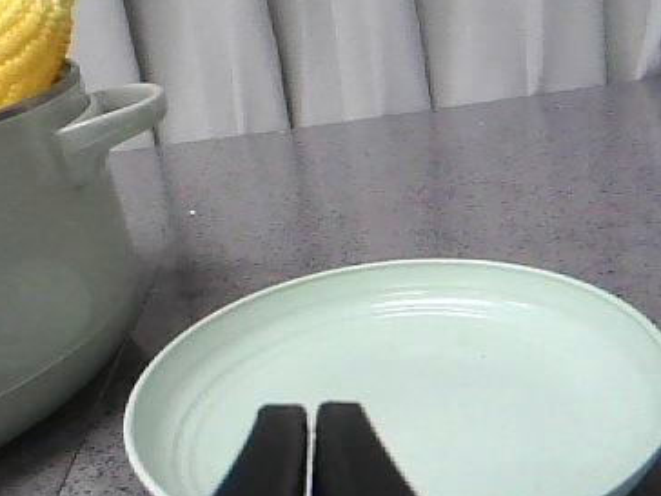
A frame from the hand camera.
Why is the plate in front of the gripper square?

The plate isn't square; it's round.

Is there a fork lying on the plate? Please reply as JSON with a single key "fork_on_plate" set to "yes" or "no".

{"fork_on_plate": "no"}

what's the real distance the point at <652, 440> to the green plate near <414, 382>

about 10.9cm

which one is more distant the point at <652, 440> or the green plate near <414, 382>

the green plate near <414, 382>

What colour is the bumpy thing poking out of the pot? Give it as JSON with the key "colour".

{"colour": "yellow"}

